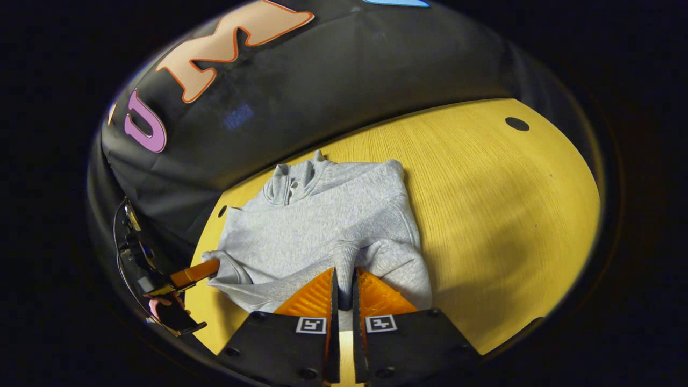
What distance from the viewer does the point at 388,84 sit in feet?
0.910

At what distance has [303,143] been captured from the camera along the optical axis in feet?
1.344

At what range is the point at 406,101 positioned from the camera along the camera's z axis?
0.306 m

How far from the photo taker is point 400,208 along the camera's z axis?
0.577 feet

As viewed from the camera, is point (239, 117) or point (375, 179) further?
point (239, 117)

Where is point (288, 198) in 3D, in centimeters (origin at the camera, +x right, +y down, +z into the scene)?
(-10.1, 0.0, 30.0)

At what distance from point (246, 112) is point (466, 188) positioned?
465 millimetres

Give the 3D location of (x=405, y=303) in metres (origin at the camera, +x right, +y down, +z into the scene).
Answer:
(0.036, 0.071, 0.080)

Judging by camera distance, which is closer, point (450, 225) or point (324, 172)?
point (450, 225)

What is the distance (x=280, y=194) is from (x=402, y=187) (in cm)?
22.5

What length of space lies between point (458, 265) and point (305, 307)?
0.439 ft

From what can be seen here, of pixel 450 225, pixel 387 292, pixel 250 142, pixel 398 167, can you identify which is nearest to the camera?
pixel 387 292

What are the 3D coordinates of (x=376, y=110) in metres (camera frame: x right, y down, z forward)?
(0.071, -0.218, 0.333)

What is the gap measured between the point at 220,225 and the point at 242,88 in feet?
1.444

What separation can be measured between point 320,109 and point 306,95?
0.048m

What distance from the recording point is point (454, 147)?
0.210m

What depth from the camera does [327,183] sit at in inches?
10.59

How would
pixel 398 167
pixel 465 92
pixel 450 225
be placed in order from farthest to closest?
1. pixel 465 92
2. pixel 398 167
3. pixel 450 225

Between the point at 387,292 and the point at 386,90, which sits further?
the point at 386,90

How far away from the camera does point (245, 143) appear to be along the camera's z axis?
39.6 centimetres

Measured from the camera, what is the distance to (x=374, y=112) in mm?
336

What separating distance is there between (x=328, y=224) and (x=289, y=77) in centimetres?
34.5

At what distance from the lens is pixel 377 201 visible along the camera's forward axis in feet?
0.673
